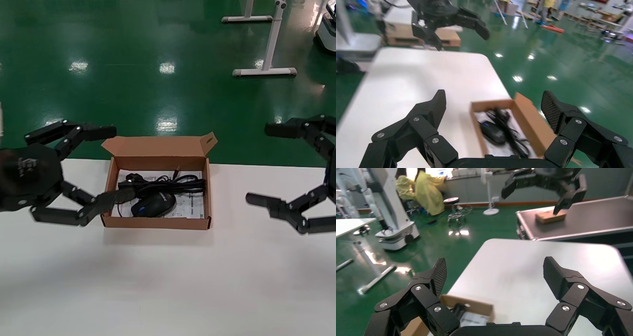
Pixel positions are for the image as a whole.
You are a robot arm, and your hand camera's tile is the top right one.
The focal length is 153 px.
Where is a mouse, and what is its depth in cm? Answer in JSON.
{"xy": [492, 132], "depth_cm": 48.3}
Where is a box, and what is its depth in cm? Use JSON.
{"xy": [530, 115], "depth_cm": 54.0}
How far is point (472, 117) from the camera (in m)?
0.535
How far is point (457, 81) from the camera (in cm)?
69.2
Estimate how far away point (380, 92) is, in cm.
57.3
